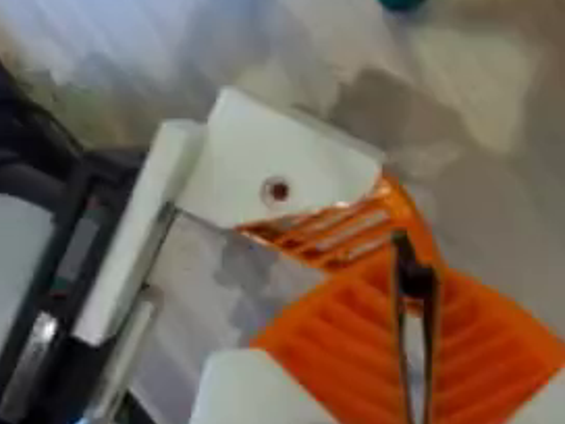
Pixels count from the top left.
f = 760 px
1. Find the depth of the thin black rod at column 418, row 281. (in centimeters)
17.7 centimetres
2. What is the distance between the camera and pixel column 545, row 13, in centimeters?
35.2 centimetres
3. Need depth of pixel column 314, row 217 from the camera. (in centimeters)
23.5 centimetres
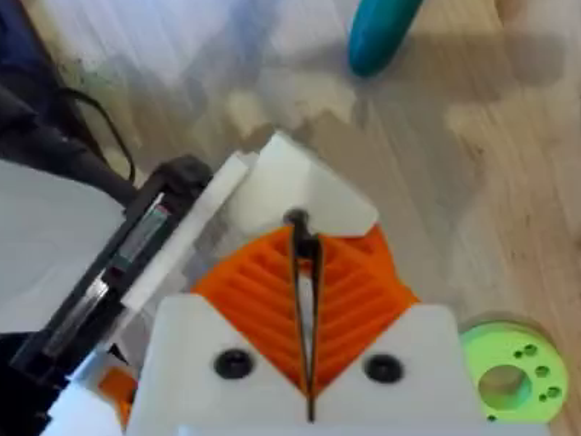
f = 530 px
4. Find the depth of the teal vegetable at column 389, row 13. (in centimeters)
31.3 centimetres
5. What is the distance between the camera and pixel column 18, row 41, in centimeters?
37.0 centimetres
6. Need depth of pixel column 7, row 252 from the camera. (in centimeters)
16.3 centimetres
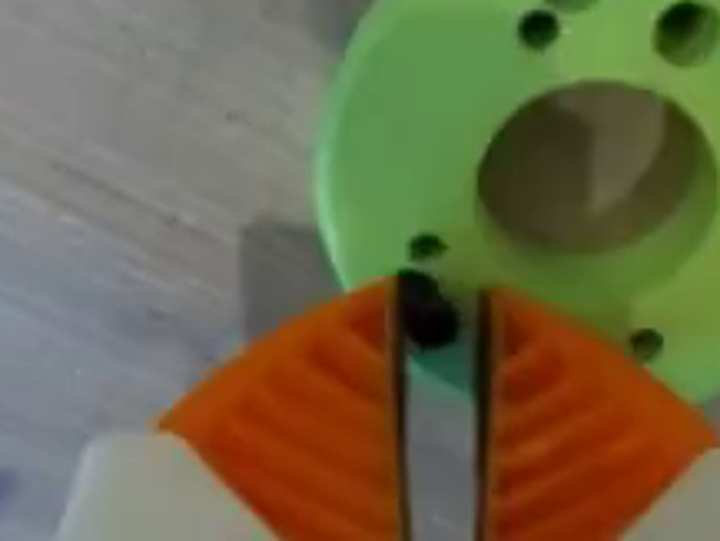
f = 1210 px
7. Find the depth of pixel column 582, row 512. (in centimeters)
15.5 centimetres
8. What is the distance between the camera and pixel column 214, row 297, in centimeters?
22.4 centimetres
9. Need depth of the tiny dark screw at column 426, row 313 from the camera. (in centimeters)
19.6 centimetres
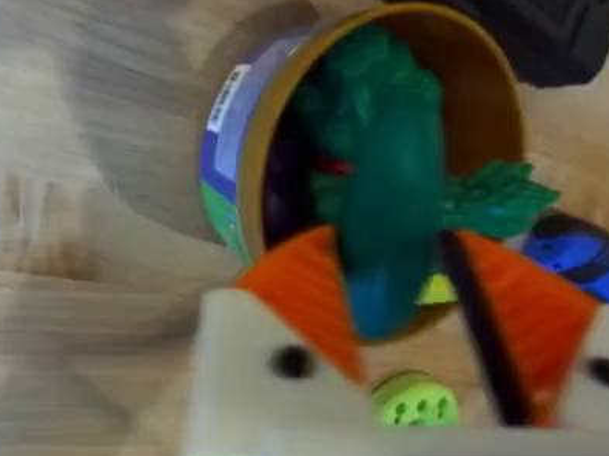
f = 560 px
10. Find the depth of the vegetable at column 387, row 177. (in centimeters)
18.5 centimetres
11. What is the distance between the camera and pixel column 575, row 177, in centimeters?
44.4 centimetres
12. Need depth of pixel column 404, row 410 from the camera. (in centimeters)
38.6 centimetres
